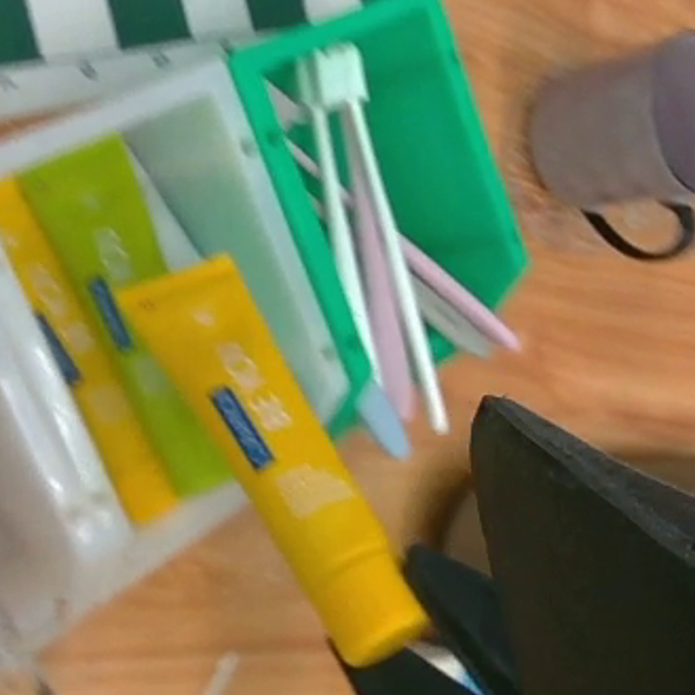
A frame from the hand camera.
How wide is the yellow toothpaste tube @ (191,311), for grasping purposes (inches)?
1.2

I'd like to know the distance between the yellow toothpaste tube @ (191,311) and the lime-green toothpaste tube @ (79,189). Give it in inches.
3.5

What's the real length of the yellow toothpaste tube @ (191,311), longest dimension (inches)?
5.6

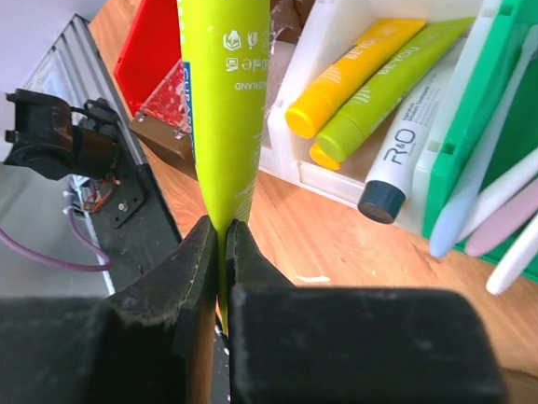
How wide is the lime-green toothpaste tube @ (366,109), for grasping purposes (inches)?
1.1

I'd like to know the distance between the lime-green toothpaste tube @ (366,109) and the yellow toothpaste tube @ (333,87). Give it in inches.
1.2

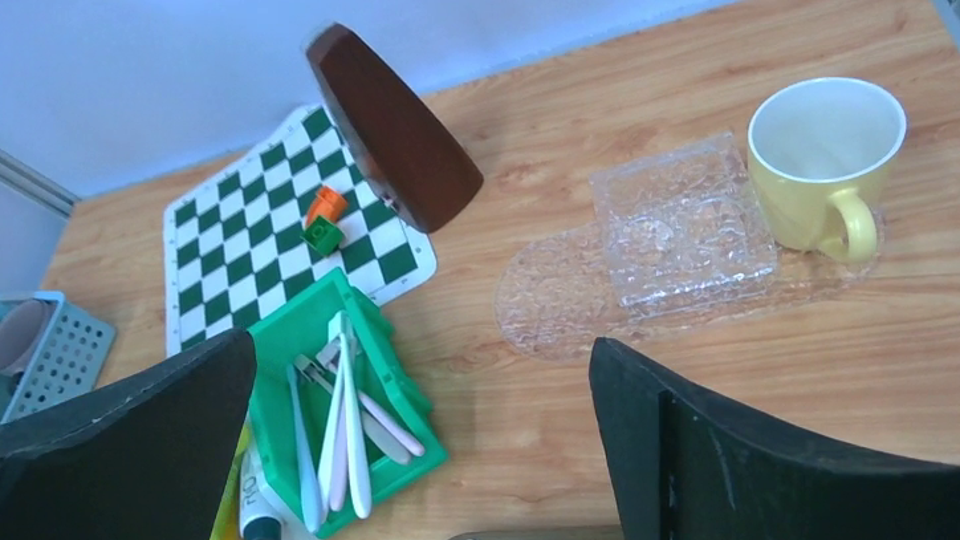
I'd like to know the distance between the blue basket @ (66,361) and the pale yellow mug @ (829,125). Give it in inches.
30.2

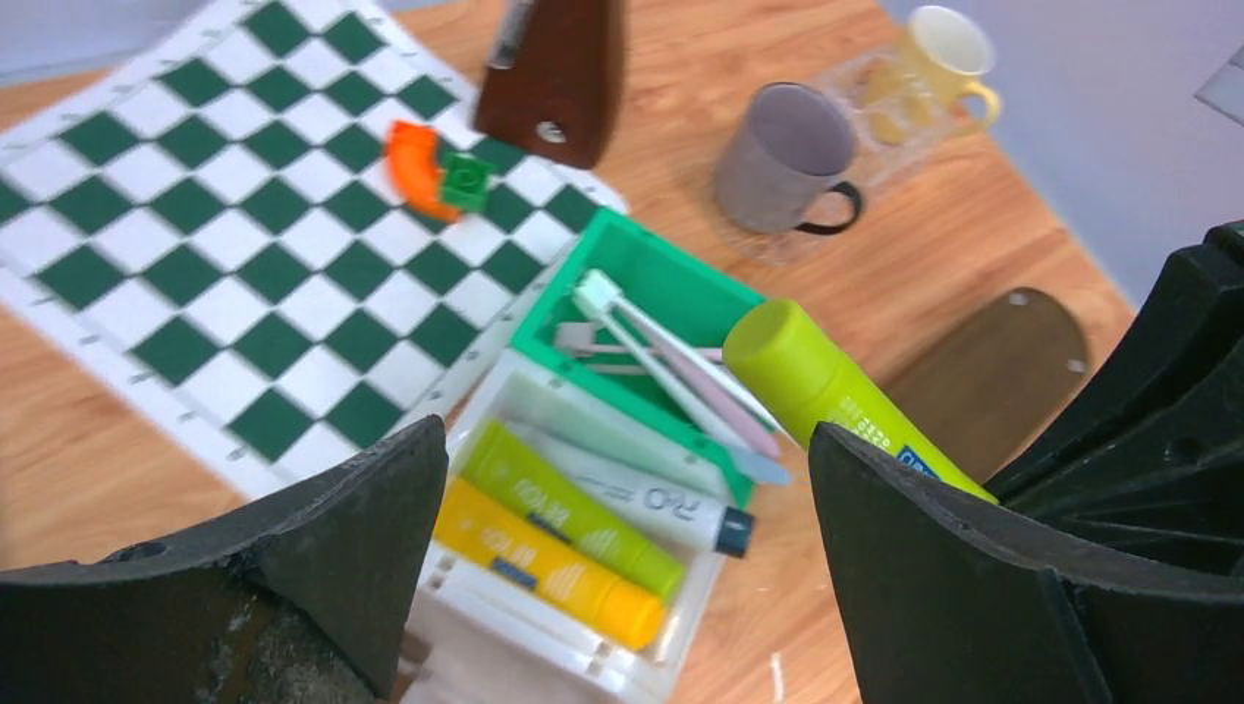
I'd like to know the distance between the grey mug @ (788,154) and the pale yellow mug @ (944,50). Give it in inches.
8.9

